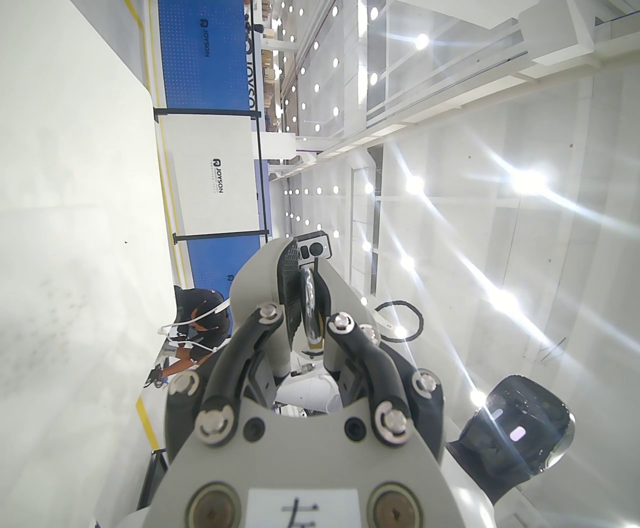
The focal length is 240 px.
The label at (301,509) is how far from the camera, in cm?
5 cm
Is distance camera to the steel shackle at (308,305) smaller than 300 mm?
yes
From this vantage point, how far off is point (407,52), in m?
3.97 m
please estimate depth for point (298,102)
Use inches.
243 in
